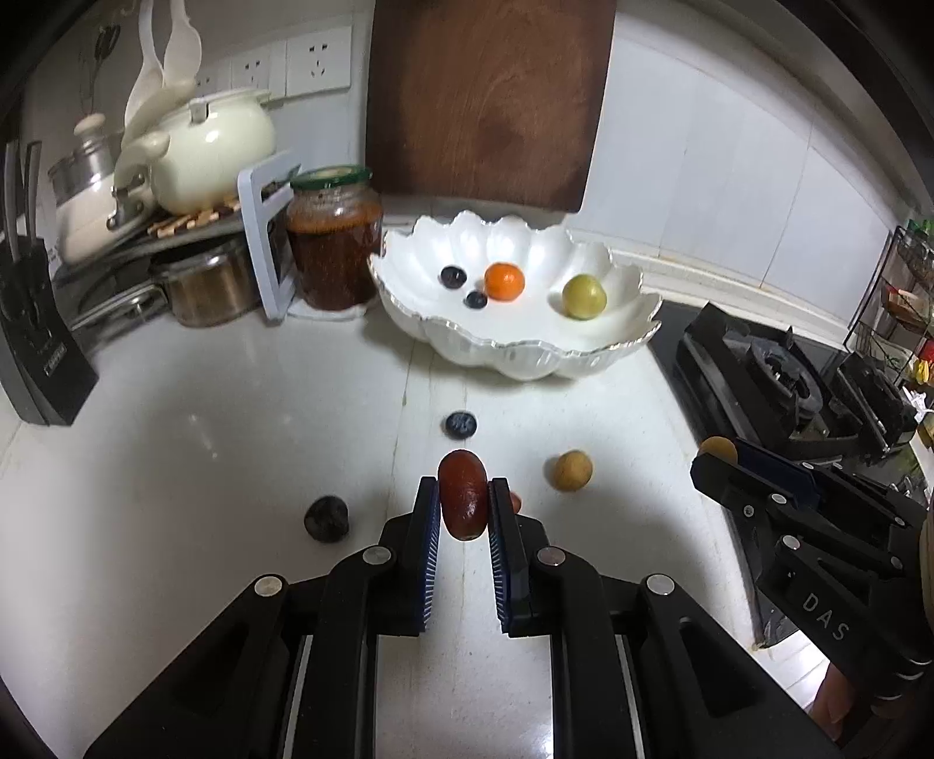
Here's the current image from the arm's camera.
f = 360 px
If a loop walks image rows from top to bottom, which of the orange fruit at (504, 280) or the tan round fruit at (572, 473) does it hit last? the tan round fruit
Suppose the image is rotated so its right edge becomes the top edge. Would the jar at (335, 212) be above or below the tan round fruit at (572, 473)? below
To shift a zoomed-in viewing window from the tan round fruit at (572, 473) over to the jar, would the window move left or right? left
Suppose I flip the picture like a mirror. Where does the dark berry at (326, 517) land relative to the green fruit at (585, 299): left or right? right
Suppose the orange fruit at (504, 280) and the dark berry traded spots. Would the orange fruit at (504, 280) then be nearer the camera than the dark berry? yes
Putting the dark berry into the spot the green fruit at (585, 299) currently occupies means moving it which way in the image, left or right? right
